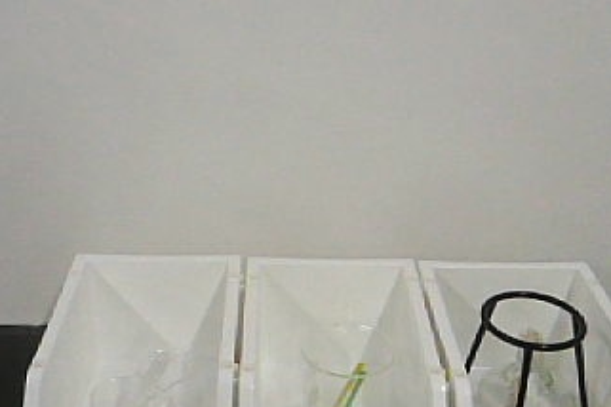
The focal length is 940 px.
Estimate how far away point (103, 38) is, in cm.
84.1
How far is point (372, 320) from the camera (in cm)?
87.0
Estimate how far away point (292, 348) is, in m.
0.89
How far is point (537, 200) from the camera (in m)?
0.90
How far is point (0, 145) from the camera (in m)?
0.88
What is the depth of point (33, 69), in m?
0.85
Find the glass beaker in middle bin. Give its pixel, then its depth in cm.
(347, 368), 88.0 cm
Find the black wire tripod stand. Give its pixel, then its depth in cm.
(503, 297), 85.2 cm
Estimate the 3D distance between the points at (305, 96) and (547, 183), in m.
0.25
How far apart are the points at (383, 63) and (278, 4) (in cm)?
10.8
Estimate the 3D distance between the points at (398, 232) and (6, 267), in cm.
39.2
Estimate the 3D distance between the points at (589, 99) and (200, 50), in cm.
35.9
